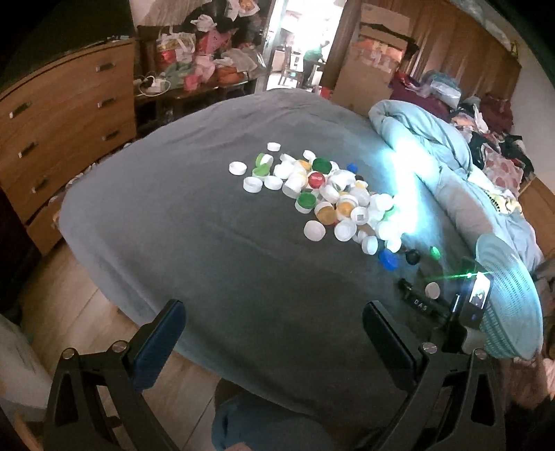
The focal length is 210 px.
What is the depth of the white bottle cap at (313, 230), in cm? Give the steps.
Real span ~ 3.2 cm
Endpoints: (305, 224), (323, 237)
Span in pixels = sqrt((323 - 305)**2 + (237 - 224)**2) = 22 px
Distance = focal length * real span / span in pixels = 210 * 3.2 / 22 = 30.5 cm
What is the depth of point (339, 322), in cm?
23.1
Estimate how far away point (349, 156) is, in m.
0.579
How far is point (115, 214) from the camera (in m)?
0.252
